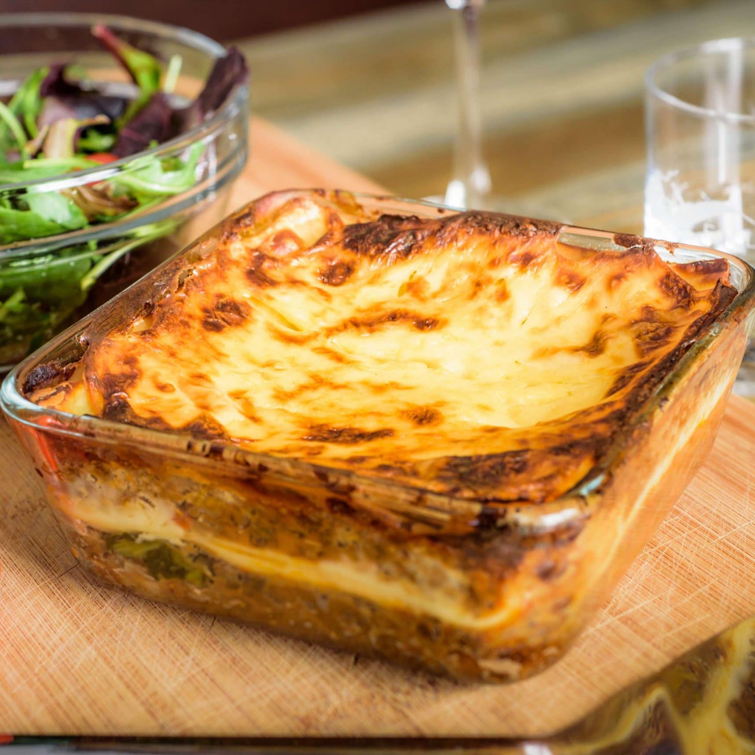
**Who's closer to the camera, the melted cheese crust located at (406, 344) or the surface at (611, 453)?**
surface at (611, 453)

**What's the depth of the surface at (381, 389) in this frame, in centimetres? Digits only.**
41.9

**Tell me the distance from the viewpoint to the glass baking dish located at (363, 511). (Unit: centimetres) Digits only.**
36.7

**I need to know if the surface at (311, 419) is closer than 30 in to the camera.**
Yep.

